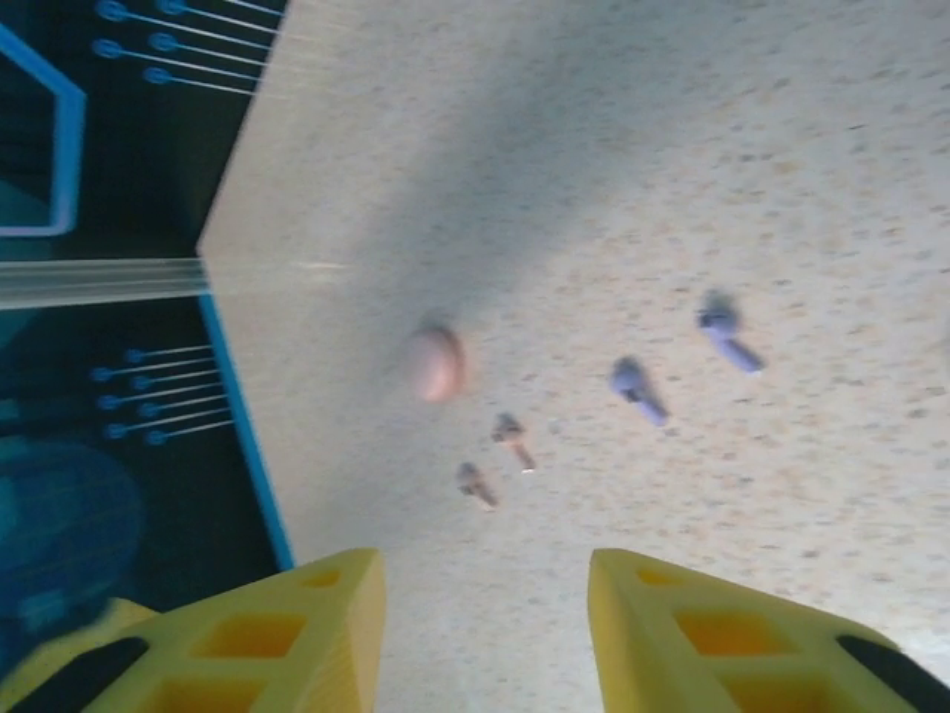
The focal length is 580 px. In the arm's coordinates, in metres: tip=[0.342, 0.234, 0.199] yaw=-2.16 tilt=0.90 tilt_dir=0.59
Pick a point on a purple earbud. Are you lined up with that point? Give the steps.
Purple earbud: pixel (720, 326)
Where the gripper would land, going straight down: (867, 401)
Gap right in the image ≈ -0.050 m
Gap up in the image ≈ 0.026 m
Image right, in the arm's axes = (cos(yaw), sin(yaw)) = (cos(-2.16), sin(-2.16)) = (-0.556, -0.831)
Image up, in the arm's axes = (-sin(yaw), cos(yaw)) = (0.831, -0.556)
Move = gap right * image right + gap up * image up = -0.050 * (-0.556, -0.831) + 0.026 * (0.831, -0.556) = (0.049, 0.027) m
Target = tip + move = (0.342, 0.234) + (0.049, 0.027) = (0.391, 0.261) m
Distance to move = sqrt(0.049^2 + 0.027^2) = 0.056 m
Lined up (within 0.02 m)? 0.056 >= 0.02, so no
